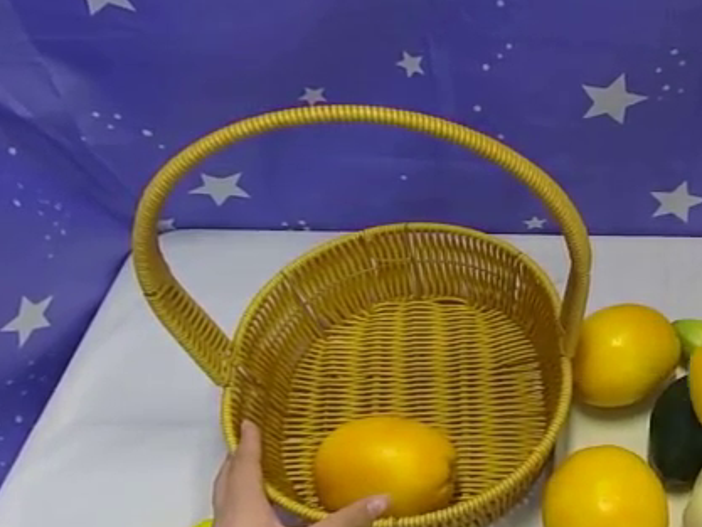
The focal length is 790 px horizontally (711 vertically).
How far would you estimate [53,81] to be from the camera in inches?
25.54

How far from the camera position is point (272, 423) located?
1.935ft

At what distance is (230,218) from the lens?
0.79 m

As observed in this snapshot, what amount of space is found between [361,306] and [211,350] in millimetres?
151

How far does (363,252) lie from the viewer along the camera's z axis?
0.63m

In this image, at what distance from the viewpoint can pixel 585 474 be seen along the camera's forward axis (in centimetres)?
44.6

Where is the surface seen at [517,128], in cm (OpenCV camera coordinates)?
(12.7, -11.7, 61.9)

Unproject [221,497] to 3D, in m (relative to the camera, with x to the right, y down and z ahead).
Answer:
(-0.074, 0.148, 0.469)

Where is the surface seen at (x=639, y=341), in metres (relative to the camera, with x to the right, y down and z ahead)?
(0.198, 0.058, 0.527)

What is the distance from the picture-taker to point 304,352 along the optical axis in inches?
24.91

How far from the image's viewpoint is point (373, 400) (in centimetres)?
59.4

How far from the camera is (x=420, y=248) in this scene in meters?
0.63

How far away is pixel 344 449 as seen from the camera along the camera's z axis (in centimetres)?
49.3
